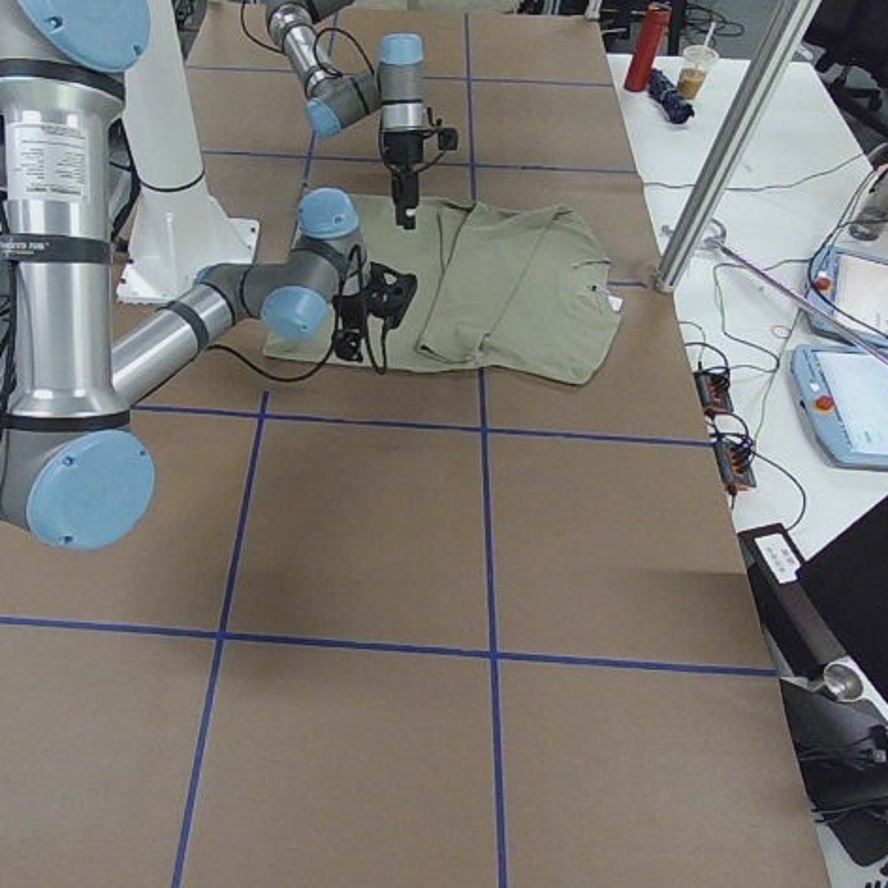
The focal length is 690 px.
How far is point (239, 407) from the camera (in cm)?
126.4
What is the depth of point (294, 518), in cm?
113.2
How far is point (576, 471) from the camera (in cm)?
118.7
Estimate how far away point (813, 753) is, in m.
0.989
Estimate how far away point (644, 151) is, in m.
1.912
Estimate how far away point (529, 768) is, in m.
0.918
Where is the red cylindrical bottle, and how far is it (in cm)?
(650, 42), 195.8 cm
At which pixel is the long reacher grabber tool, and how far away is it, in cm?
(715, 241), 167.9 cm
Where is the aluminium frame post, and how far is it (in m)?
(785, 32), 1.023 m
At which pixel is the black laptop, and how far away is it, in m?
(873, 608), 0.896 m
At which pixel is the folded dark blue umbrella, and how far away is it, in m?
(663, 89), 2.033 m
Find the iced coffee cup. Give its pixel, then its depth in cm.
(693, 68), 203.1 cm
